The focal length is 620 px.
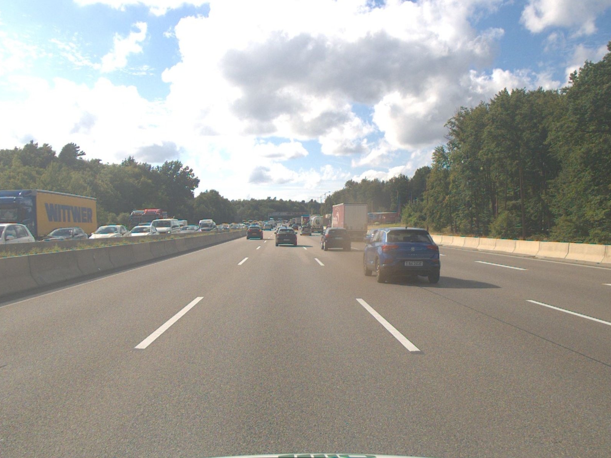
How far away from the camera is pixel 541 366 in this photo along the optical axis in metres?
6.96

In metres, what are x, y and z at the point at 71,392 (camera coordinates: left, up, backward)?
(2.16, -1.44, -5.67)

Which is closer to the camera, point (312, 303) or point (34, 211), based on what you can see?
point (312, 303)

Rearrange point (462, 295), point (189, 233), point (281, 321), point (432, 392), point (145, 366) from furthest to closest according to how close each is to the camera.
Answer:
1. point (189, 233)
2. point (462, 295)
3. point (281, 321)
4. point (145, 366)
5. point (432, 392)

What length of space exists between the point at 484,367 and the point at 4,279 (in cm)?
1088

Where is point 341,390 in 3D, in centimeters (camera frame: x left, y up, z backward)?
(-34, -146, -586)

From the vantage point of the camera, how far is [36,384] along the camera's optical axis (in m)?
5.98

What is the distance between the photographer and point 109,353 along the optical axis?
24.3ft

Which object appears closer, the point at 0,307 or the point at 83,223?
the point at 0,307

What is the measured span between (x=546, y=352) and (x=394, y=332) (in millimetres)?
2199

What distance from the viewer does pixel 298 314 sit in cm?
1107

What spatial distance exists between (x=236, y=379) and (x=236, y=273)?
1409 centimetres

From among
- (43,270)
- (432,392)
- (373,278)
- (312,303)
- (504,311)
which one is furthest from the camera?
(373,278)

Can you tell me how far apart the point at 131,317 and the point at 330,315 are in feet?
11.3

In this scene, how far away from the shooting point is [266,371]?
6.62 meters

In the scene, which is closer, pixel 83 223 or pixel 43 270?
pixel 43 270

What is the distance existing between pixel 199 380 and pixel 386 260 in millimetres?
11297

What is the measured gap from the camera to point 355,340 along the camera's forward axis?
8.54 metres

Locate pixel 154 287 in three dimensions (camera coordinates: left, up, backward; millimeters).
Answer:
(3840, -1426, -15623)

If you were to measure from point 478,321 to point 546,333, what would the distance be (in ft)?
4.17

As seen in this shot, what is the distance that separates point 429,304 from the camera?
41.3 feet

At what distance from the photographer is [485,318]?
10.6m

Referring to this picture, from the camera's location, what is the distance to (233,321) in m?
10.2
